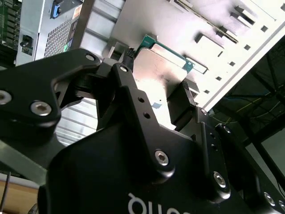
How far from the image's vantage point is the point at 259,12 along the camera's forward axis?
0.306 m

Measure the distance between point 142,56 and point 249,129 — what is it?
5.123 ft

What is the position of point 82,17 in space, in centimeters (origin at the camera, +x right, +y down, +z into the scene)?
(-9.9, -14.8, 29.4)

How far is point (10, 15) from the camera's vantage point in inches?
11.34

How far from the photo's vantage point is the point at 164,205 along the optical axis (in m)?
0.062

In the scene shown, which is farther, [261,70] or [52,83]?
[261,70]

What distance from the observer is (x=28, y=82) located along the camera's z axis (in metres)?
0.070

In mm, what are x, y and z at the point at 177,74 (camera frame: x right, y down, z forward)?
(29, -26, 146)

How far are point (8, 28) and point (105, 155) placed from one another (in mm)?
353

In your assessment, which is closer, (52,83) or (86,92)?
(52,83)

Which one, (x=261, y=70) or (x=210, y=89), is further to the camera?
(x=261, y=70)

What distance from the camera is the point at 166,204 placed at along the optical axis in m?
0.062

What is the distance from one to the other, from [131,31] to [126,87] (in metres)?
0.260

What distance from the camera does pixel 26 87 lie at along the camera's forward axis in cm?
6.7

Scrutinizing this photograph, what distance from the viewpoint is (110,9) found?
0.988 ft

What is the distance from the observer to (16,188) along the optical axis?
939 millimetres

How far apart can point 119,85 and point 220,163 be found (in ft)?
0.213

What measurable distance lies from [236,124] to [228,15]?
1.482 metres

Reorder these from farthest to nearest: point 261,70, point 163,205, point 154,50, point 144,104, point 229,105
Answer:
point 229,105 → point 261,70 → point 154,50 → point 144,104 → point 163,205

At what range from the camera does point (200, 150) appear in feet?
0.291

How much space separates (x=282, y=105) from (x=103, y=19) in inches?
67.15

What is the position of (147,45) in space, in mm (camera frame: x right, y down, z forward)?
(5, -45, 133)

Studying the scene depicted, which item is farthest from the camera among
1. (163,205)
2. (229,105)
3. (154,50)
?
(229,105)
